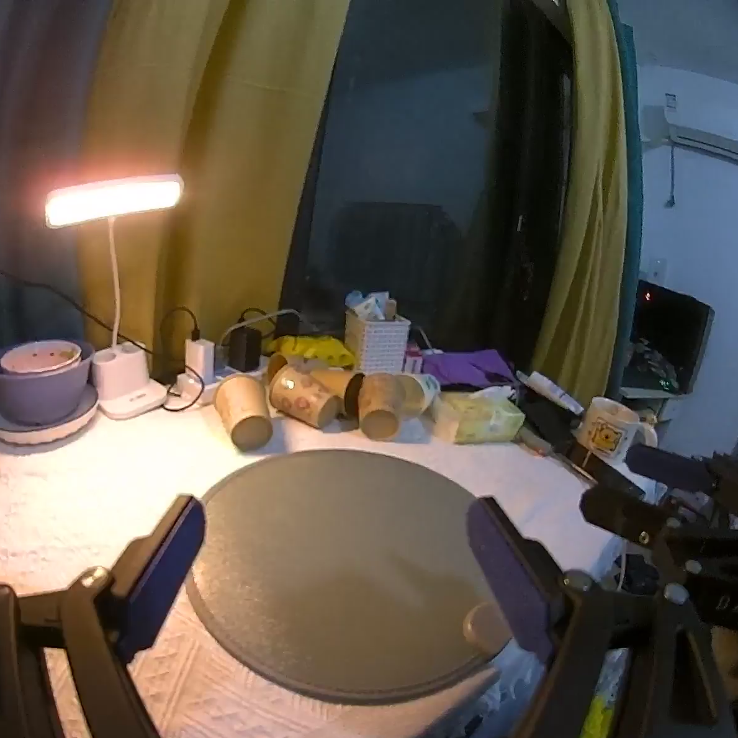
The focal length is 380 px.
Operator: After rotating this photo by 360 degrees, is the plain tan cup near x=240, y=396 to the right or left of the desk lamp?
Robot: Right.
Operator: Along the camera's left-right direction, which way would the plain tan cup have to move to get closer to the desk lamp: right or left?
Robot: Left.
Operator: Suppose a half-photo thumbnail must include the part of the purple bowl near x=33, y=399. Which half, left or right, should it show?
Robot: Left.
